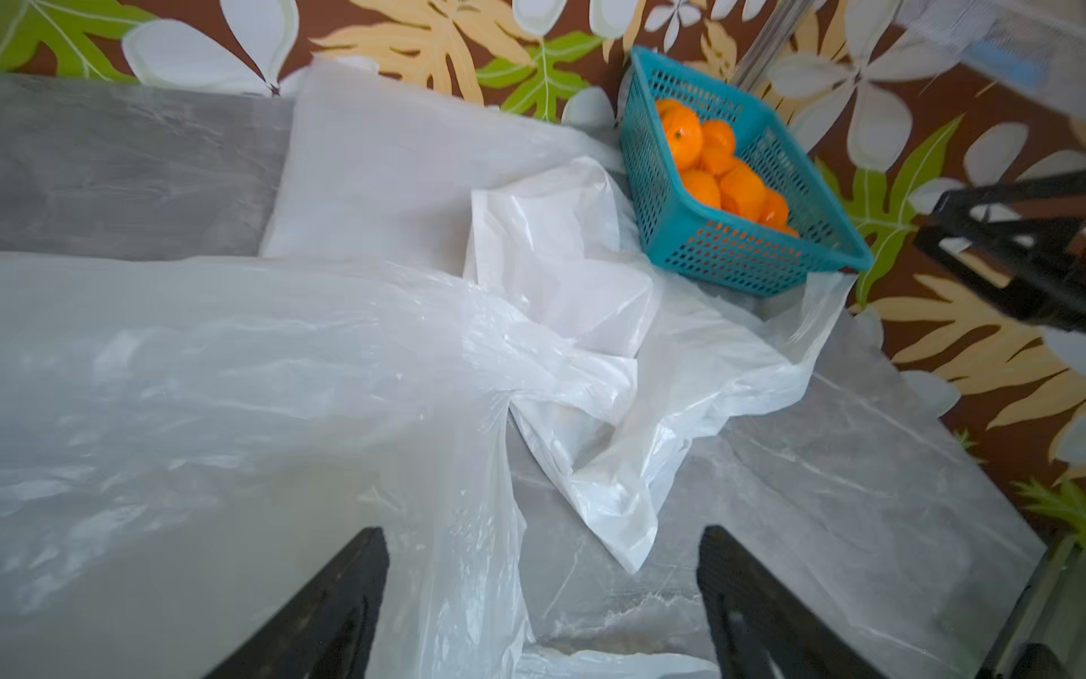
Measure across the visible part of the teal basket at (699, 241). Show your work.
Physical size ~ 32.9 cm
Edge pixels: (633, 67), (783, 289)
Size in the image = sqrt((783 - 633)**2 + (289 - 67)**2) = 268 px
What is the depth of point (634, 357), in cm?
30.9
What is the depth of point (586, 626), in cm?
24.0
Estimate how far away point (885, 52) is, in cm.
52.9
